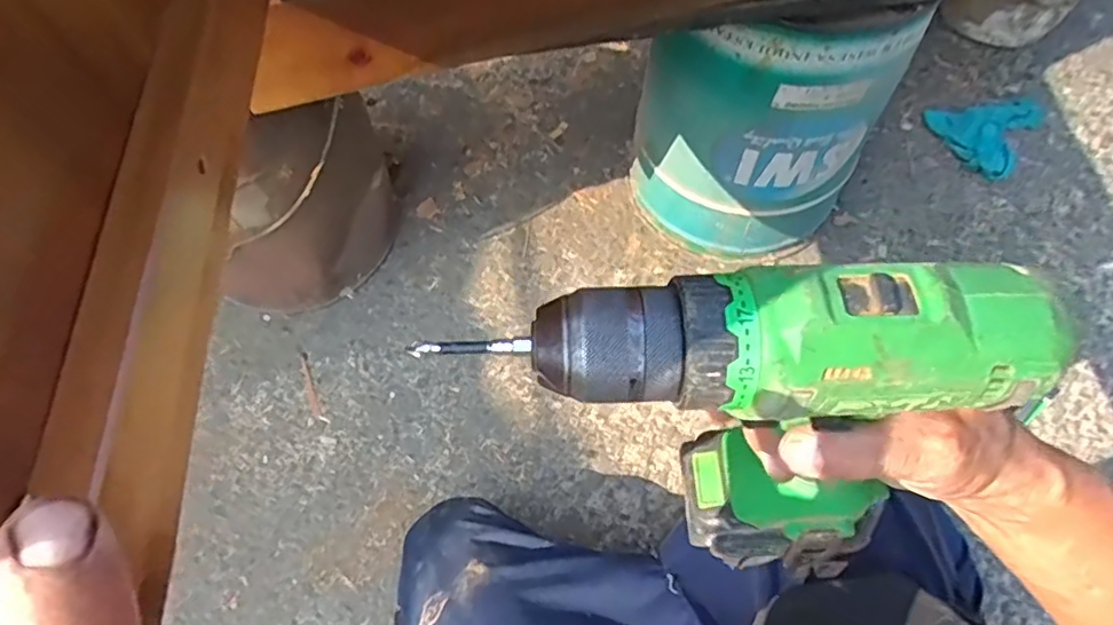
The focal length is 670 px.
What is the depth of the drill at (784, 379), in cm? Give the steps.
Edges: (407, 350), (1075, 325)
Physical size ≈ 28.5 cm
Apparent size = √((1075 - 407)² + (350 - 325)²) = 668 px
Distance = focal length · physical size / apparent size = 670 · 28.5 / 668 = 28.6 cm
